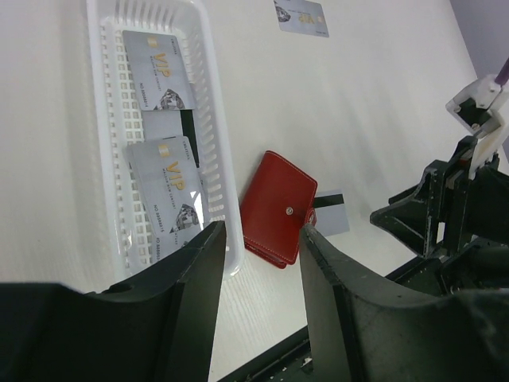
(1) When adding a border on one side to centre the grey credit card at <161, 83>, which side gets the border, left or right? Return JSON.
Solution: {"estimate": "left"}
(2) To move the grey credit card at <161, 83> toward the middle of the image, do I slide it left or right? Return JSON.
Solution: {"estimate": "right"}
